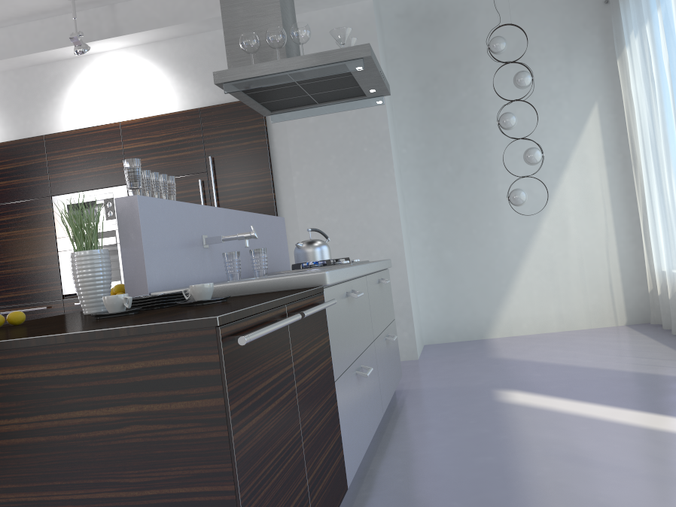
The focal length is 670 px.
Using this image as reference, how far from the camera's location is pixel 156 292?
2639mm

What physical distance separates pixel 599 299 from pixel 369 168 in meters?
2.56

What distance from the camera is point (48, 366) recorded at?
1521 mm

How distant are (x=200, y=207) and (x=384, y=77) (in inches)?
64.7

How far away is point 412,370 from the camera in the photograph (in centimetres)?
534

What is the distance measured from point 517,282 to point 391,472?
3954 mm

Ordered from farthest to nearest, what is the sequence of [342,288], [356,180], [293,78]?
[356,180]
[293,78]
[342,288]

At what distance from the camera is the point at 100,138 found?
631cm

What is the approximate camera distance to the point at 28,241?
646 cm

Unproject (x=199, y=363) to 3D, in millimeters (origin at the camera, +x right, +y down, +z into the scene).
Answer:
(-302, 239, 1453)

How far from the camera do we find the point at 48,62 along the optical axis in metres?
6.46

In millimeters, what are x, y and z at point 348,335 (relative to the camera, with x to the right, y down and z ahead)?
(47, 354, 2898)

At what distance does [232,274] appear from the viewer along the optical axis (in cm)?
266

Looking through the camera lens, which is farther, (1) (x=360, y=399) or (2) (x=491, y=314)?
(2) (x=491, y=314)

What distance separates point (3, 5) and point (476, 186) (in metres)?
4.59

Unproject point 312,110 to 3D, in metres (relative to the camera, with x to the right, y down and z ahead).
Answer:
(-0.18, -1.00, 4.66)

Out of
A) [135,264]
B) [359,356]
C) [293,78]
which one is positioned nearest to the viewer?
[135,264]

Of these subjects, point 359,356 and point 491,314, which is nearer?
point 359,356

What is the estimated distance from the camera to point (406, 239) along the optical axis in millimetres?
6232

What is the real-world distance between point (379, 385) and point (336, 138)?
117 inches

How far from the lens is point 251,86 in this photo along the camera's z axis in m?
3.77

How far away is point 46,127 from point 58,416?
5667 mm

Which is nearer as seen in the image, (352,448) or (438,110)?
(352,448)
